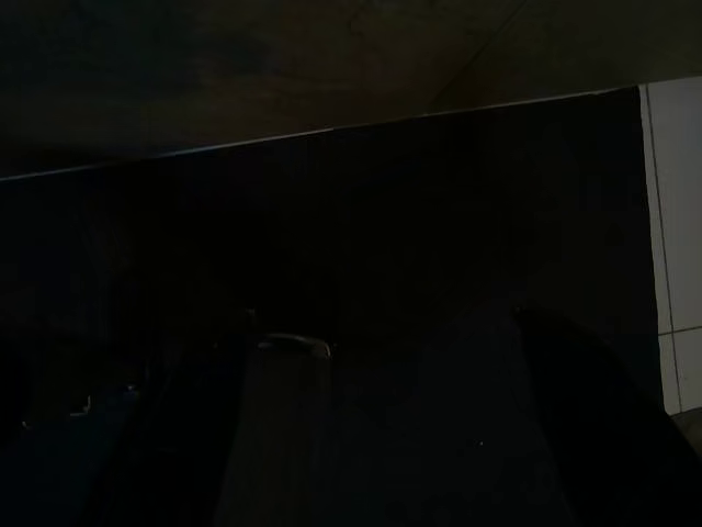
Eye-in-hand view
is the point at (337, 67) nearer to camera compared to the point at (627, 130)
yes

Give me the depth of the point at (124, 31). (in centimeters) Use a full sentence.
In camera coordinates, the point at (124, 31) has a depth of 23.3 cm.

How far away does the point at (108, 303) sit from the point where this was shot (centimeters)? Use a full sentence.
Measured from the camera, the point at (108, 303) is 57.4 cm away.

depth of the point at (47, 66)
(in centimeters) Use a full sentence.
The camera sees the point at (47, 66) at a depth of 25.7 cm.

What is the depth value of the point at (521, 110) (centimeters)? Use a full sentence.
Looking through the camera, the point at (521, 110) is about 58.1 cm away.

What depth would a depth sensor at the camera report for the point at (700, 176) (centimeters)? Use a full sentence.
The distance from the camera to the point at (700, 176) comes out to 63.5 cm.

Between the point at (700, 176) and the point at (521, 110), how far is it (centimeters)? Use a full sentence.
Measured point to point, the point at (521, 110) and the point at (700, 176) are 29.3 cm apart.

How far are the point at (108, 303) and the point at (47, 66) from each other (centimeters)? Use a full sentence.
A string stretched from the point at (108, 303) to the point at (47, 66) would measure 38.6 cm.

